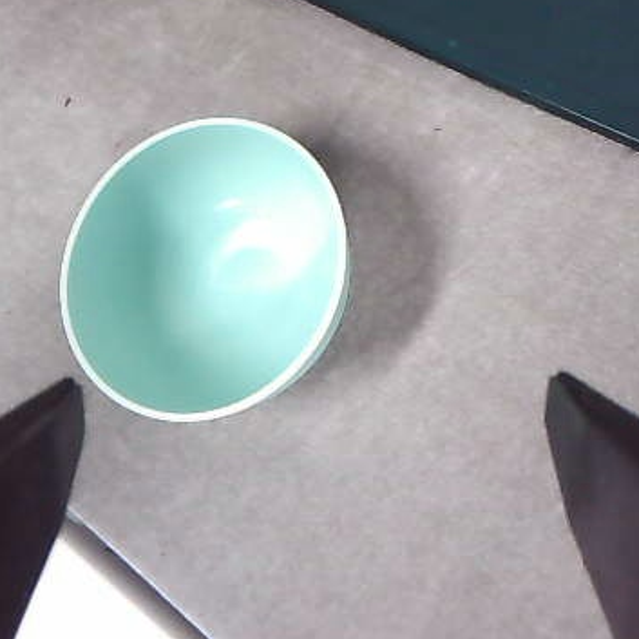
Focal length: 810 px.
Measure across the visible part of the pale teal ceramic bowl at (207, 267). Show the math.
Actual span ≈ 11.9 cm
Opposite edges: (191, 121), (216, 419)
Span in pixels = sqrt((216 - 191)^2 + (419 - 121)^2) = 299 px
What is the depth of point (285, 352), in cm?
33.5
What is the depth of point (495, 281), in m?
0.33
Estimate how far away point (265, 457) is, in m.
0.34
